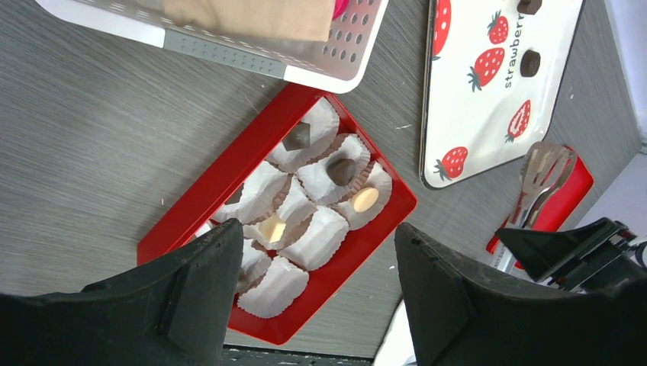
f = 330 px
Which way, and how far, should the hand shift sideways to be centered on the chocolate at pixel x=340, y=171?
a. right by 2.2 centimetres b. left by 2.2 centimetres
a. right by 2.2 centimetres
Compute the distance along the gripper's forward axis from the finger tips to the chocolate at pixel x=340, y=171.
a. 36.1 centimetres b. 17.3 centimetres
b. 17.3 centimetres
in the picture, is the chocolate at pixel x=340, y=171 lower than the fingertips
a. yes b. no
b. no
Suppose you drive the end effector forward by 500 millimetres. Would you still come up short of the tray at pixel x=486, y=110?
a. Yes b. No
b. No
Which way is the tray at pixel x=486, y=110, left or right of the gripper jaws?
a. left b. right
b. right
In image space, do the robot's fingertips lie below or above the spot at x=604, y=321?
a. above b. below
a. above
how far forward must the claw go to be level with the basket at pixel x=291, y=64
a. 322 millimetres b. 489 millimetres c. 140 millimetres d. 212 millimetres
c. 140 millimetres
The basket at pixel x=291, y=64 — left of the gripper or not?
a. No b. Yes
b. Yes
